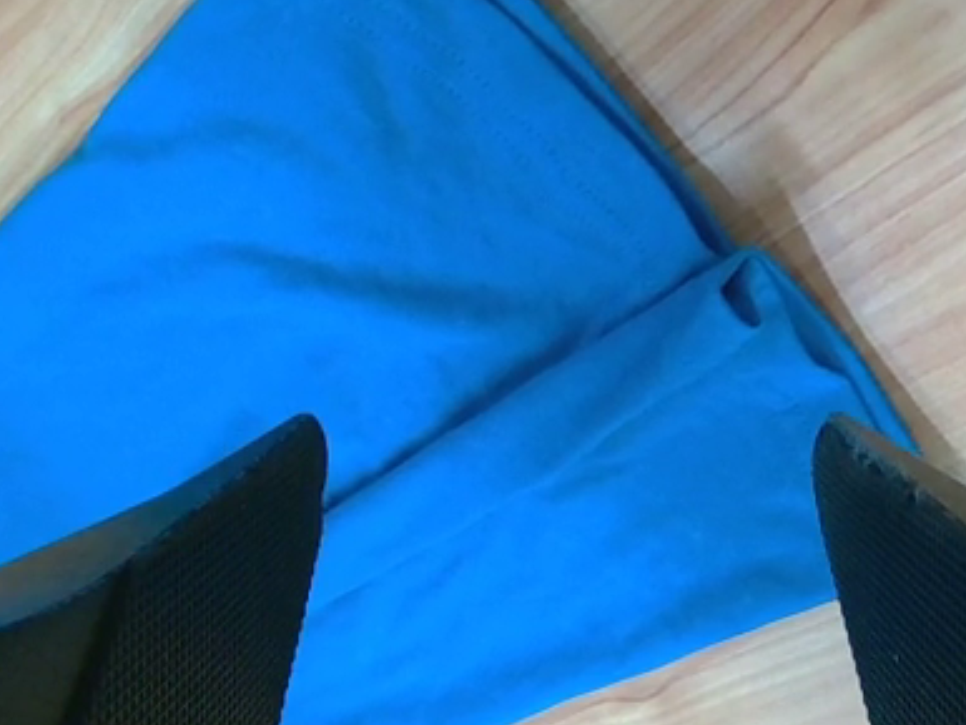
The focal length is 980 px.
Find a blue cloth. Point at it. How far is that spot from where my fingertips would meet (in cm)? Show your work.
Where the fingertips would meet: at (571, 440), depth ≈ 14.9 cm
Blue cloth: at (370, 204), depth ≈ 22.3 cm
Forward = object depth − fingertip depth = 22.3 − 14.9 = 7.4 cm
Right of the fingertips ≈ -4.7 cm
Down from the fingertips ≈ -4.4 cm
Straight-line distance = √(forward² + right² + down²) = √(7.4² + (-4.7)² + (-4.4)²) = 9.8 cm
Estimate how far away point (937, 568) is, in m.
0.100
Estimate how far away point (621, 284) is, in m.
0.216
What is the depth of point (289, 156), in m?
0.221
